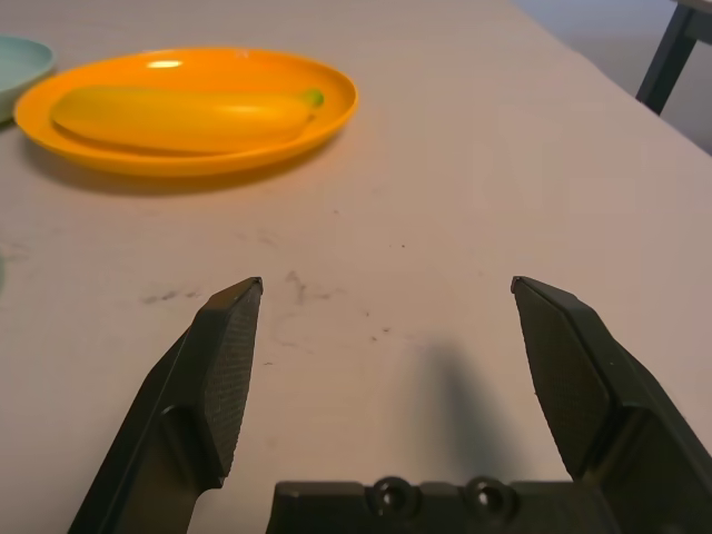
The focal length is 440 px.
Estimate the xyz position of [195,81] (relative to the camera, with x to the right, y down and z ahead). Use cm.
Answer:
(-11.8, -14.1, 33.0)

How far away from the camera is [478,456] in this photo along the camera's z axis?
5.13 inches

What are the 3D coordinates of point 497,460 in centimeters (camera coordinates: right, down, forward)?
(4.4, 5.8, 13.0)

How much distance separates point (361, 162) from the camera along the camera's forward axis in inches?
10.38

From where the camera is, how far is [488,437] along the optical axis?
135 millimetres

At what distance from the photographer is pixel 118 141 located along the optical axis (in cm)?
24.3

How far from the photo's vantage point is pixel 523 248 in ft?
0.683

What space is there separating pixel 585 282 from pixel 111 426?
0.629ft

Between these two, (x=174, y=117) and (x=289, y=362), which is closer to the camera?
(x=289, y=362)

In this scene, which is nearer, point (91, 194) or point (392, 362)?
point (392, 362)

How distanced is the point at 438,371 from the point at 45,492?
12.1cm

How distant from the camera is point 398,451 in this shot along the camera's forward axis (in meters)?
0.127

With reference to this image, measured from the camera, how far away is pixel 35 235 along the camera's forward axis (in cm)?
19.2

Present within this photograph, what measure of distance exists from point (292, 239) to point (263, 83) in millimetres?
186

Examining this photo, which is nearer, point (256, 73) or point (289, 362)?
point (289, 362)

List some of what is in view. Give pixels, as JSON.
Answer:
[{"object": "yellow plate", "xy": [67, 88]}]

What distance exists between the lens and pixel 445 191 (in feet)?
0.800
